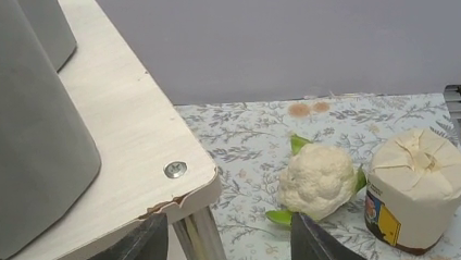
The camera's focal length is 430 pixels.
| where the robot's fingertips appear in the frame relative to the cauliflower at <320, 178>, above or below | below |
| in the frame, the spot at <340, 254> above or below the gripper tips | below |
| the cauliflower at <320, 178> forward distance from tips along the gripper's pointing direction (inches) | 10.5 |
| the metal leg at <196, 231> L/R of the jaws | left |
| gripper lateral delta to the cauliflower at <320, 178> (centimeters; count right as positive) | +11.5 |
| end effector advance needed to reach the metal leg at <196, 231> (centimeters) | 4.8 |
